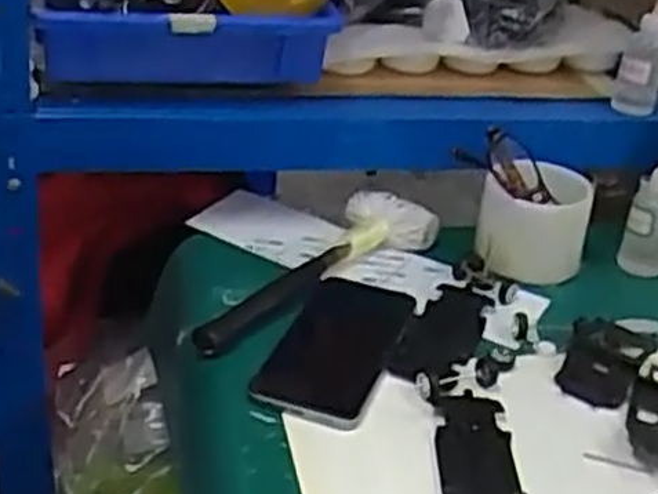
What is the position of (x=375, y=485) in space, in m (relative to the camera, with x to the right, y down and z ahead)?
(0.027, 0.135, 0.546)

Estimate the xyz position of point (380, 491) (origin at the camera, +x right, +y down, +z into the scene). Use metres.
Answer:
(0.029, 0.137, 0.540)

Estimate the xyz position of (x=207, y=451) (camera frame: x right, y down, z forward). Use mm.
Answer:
(-114, 192, 899)

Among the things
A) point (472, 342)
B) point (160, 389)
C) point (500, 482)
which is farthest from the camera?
point (160, 389)

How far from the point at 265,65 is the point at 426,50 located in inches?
6.89

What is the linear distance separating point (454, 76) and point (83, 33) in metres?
0.356

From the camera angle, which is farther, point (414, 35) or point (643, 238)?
point (414, 35)

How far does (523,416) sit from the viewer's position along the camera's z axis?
2.030 feet

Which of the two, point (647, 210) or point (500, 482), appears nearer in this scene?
point (500, 482)

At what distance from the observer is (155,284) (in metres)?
0.901

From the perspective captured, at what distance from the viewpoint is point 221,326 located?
2.155ft

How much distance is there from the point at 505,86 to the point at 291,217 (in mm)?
253

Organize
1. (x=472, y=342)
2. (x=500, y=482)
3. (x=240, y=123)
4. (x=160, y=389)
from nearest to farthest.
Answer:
1. (x=500, y=482)
2. (x=472, y=342)
3. (x=240, y=123)
4. (x=160, y=389)

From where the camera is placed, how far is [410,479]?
0.553 metres

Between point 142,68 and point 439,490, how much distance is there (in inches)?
15.61

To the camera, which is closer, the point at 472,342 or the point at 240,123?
the point at 472,342

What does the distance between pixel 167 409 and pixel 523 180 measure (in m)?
0.385

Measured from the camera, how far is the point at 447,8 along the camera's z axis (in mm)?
879

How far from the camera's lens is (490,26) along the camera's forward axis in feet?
2.826

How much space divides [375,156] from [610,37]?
10.96 inches

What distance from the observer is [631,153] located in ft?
2.813

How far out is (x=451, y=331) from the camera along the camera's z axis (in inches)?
27.50

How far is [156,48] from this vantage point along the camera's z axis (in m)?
0.726
